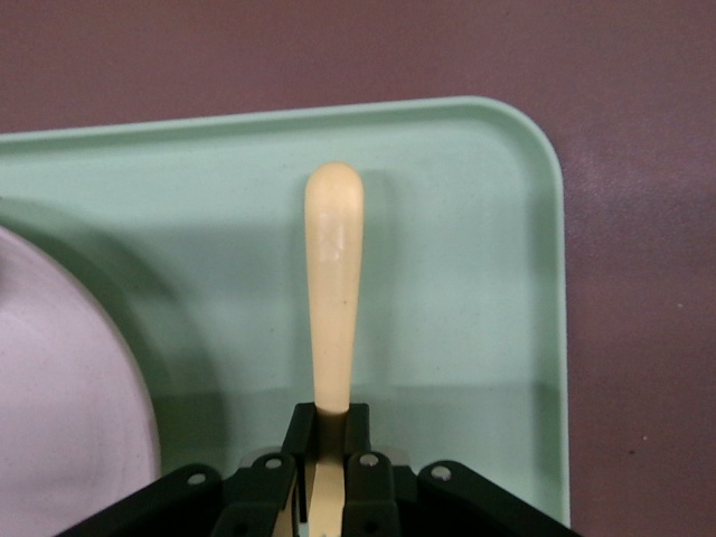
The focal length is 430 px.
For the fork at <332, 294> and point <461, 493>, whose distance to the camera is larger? The fork at <332, 294>.
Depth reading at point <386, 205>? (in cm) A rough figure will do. 17 cm.
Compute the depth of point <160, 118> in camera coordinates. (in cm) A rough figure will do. 17 cm.
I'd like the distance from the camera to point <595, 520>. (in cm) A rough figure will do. 18 cm.
